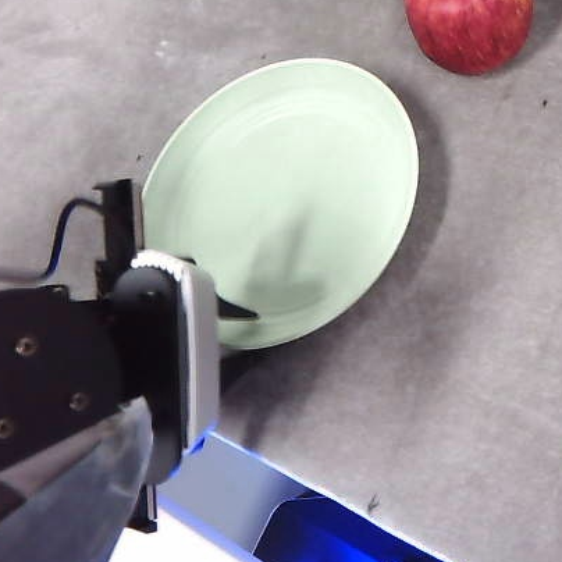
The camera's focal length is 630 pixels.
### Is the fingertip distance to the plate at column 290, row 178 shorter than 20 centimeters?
no

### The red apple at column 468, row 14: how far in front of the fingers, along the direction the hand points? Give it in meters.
0.257 meters

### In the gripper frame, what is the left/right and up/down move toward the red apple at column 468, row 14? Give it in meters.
right 0.053 meters and up 0.094 meters

